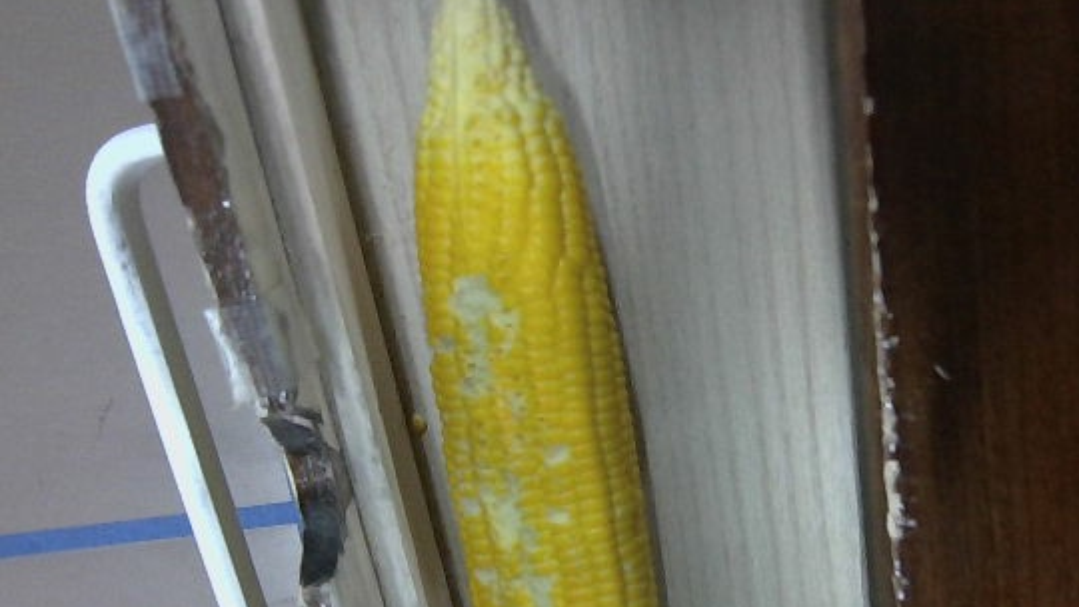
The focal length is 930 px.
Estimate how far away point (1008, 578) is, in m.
0.206
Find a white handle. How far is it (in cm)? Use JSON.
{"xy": [122, 246], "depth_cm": 22.6}
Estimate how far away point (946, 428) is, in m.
0.194
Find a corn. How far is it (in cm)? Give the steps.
Pixel: (522, 324)
Opposite edges: (433, 347), (614, 319)
Size in the image = √((614 − 433)² + (347 − 319)²) = 183 px
True size ≈ 4.5 cm
Depth = focal length × true size / size in the image = 930 × 4.5 / 183 = 22.9 cm
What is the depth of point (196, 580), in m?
0.398
